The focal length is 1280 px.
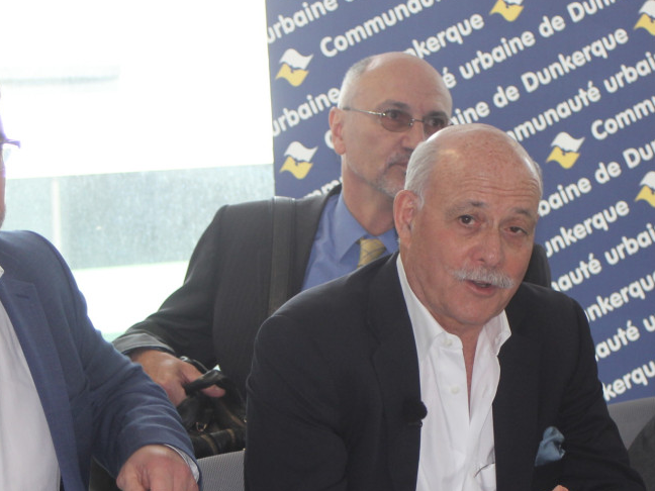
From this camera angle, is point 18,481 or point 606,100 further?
point 606,100

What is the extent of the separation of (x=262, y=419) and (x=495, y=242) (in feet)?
1.76

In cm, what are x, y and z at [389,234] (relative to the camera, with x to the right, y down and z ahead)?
(18, -3, 365)

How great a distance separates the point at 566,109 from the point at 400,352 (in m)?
2.71

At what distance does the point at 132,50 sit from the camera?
465cm

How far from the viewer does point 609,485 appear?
2339mm

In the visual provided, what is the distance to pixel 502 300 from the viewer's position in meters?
2.34

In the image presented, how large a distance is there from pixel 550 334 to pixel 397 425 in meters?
0.40

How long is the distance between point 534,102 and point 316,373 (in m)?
2.75

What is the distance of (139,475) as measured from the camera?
216cm

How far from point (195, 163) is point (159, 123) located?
190 millimetres

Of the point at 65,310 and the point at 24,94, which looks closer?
the point at 65,310

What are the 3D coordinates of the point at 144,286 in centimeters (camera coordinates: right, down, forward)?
(-66, 15, 468)

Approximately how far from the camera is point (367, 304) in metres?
2.39

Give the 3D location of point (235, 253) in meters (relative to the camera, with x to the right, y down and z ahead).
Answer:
(-0.26, 0.02, 3.58)

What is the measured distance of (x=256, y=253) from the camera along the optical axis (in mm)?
3566

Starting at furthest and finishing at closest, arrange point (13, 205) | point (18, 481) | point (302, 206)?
1. point (13, 205)
2. point (302, 206)
3. point (18, 481)

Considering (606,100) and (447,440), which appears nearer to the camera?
(447,440)

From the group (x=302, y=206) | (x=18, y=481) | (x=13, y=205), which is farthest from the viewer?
(x=13, y=205)

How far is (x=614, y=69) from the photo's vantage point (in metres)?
4.89

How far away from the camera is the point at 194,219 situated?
4.70 meters

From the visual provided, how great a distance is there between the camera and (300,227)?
11.9 ft

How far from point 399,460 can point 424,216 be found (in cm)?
47
